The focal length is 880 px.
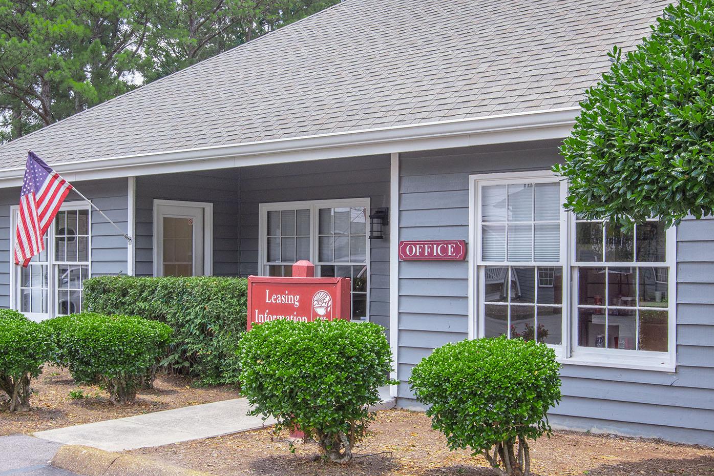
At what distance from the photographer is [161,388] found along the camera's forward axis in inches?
416

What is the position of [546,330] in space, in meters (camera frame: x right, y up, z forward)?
(1.85, -0.91, 8.57)

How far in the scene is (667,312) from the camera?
7783 mm

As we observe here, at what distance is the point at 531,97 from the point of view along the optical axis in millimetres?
8388

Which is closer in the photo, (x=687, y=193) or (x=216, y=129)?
(x=687, y=193)

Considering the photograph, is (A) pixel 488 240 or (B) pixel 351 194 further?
(B) pixel 351 194

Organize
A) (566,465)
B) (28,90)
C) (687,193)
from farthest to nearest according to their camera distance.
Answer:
(28,90) > (566,465) > (687,193)

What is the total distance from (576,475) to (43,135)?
12.2 metres

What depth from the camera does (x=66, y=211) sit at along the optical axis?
13792mm

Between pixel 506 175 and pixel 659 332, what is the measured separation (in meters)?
2.09

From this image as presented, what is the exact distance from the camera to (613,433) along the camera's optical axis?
800cm

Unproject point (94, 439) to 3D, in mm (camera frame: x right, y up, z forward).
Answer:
(-2265, -1738, 7497)

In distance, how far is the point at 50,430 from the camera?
26.6 feet

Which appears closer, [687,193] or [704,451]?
[687,193]

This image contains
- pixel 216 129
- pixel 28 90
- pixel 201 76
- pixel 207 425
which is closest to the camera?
pixel 207 425

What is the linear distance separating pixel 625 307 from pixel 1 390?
6.63 meters

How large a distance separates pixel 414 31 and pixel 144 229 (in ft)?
15.6

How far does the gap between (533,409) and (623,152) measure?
1.78 meters

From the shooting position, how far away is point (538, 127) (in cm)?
800

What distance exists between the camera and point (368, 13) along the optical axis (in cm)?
1441

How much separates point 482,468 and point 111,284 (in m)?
6.86

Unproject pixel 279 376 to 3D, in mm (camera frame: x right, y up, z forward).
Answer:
(-551, -987, 6199)

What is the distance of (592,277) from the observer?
26.9 feet
